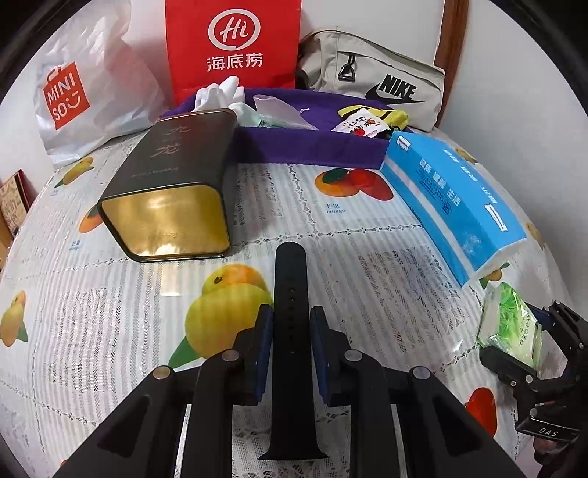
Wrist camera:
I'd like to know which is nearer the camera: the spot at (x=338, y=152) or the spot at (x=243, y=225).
spot at (x=243, y=225)

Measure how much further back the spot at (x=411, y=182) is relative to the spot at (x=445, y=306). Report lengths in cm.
5.1

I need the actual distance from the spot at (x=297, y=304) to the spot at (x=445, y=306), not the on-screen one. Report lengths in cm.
11.1

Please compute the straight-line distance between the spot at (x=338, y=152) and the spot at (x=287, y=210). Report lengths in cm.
9.5

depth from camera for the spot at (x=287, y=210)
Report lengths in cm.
17.8

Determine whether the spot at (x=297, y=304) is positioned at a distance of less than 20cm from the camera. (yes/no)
yes

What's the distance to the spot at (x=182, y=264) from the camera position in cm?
14.1

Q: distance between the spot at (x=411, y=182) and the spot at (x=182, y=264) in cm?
20.8

